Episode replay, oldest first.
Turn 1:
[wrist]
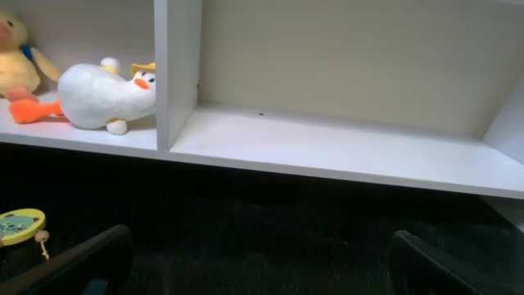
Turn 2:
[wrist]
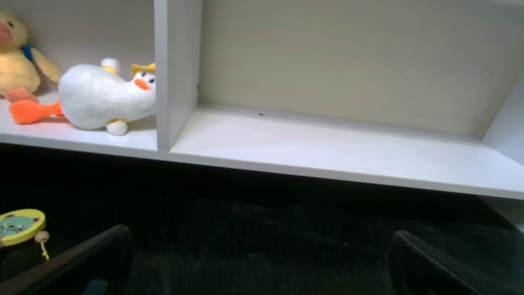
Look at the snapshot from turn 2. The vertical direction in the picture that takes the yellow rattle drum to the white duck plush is up.
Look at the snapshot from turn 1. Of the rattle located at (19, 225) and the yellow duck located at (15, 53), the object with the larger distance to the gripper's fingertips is the yellow duck.
